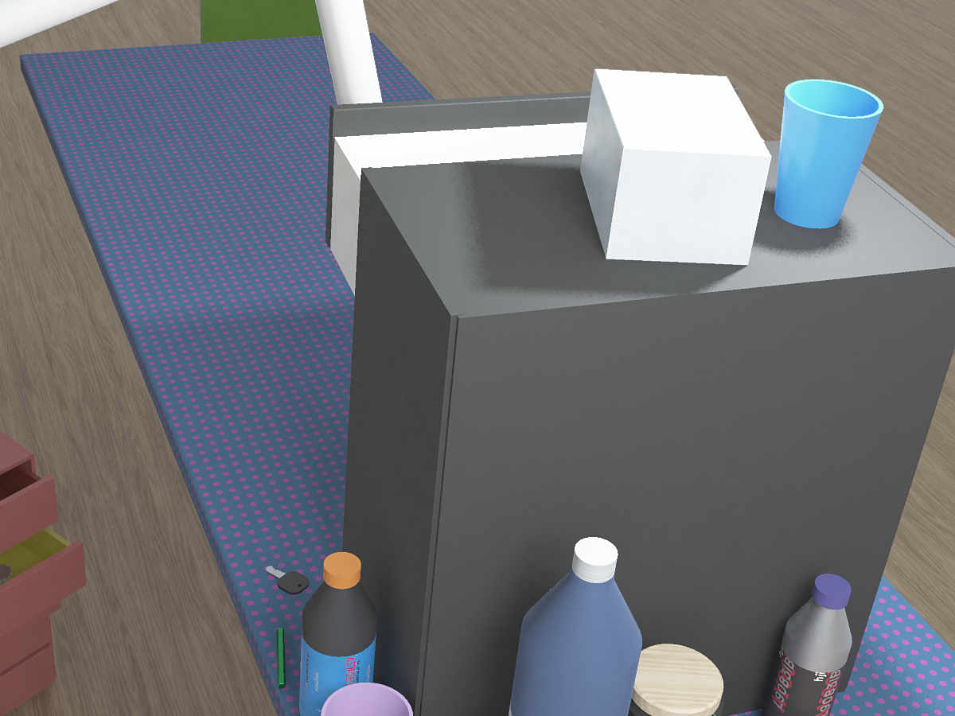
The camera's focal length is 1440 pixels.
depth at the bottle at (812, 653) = 119.8 cm
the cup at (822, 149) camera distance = 107.6 cm
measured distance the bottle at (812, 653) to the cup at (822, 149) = 42.1 cm
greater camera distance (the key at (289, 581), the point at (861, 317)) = The key at (289, 581)
